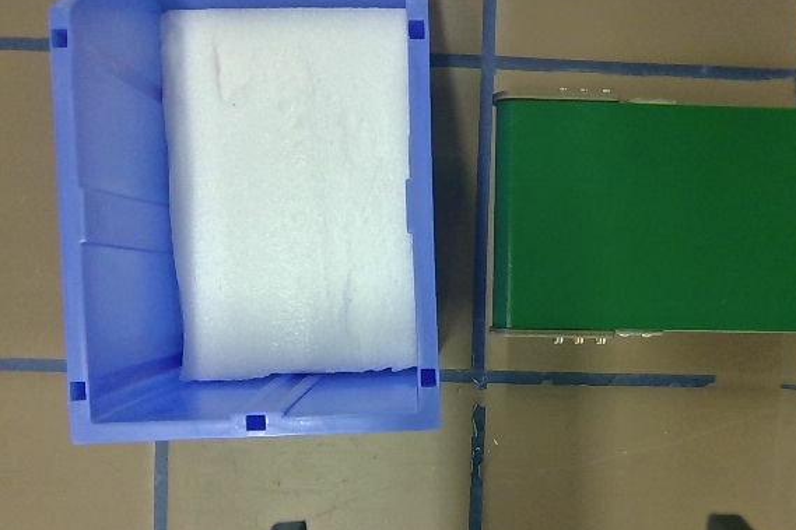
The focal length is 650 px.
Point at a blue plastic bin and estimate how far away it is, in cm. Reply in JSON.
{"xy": [129, 396], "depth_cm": 39.5}
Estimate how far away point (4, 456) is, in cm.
48.4
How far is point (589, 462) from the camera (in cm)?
50.4
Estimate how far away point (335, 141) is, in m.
0.46
